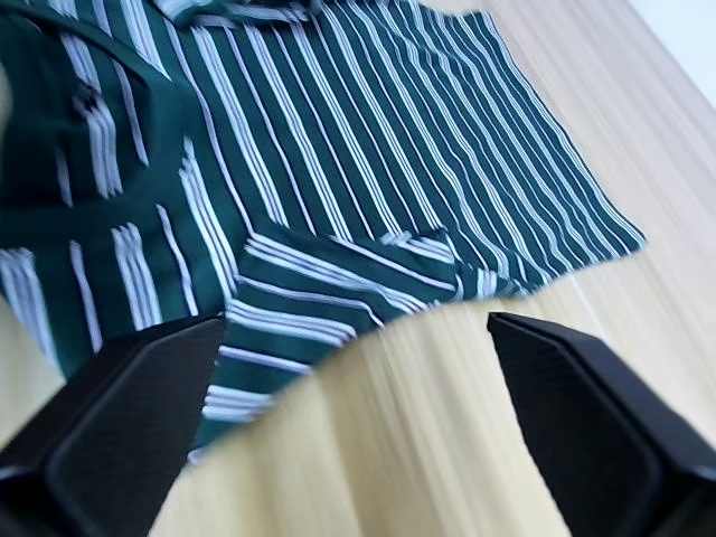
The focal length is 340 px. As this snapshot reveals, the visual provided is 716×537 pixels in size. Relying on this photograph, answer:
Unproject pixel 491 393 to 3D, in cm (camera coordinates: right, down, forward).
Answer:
(7.7, 6.1, 19.8)

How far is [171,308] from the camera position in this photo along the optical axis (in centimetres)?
15.7

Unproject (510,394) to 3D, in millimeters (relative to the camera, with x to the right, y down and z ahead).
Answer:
(40, 28, 91)

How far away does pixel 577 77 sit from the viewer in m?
0.433

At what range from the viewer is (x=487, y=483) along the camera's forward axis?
17.5cm

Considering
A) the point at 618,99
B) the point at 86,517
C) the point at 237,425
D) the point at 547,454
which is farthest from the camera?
the point at 618,99

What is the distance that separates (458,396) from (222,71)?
0.821 ft

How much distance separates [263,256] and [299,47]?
18.6 cm

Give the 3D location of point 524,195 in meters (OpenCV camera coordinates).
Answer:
(0.139, -0.079, 0.286)

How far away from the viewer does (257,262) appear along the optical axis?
0.579 ft

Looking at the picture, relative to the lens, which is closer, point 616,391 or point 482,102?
point 616,391

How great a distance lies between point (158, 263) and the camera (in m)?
0.161

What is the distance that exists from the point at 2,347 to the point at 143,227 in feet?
0.236

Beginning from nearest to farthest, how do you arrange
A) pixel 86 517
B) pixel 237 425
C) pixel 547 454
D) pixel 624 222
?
pixel 86 517 → pixel 547 454 → pixel 237 425 → pixel 624 222

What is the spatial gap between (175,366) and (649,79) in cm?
77.2

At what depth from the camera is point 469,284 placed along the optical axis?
0.224 metres

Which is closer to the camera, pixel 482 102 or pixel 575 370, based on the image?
pixel 575 370

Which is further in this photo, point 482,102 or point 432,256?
point 482,102

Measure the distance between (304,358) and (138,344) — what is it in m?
0.106

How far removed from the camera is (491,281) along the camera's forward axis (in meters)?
0.231

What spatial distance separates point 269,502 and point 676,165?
1.909 feet

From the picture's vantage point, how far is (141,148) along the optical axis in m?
0.177

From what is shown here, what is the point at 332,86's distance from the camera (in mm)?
258
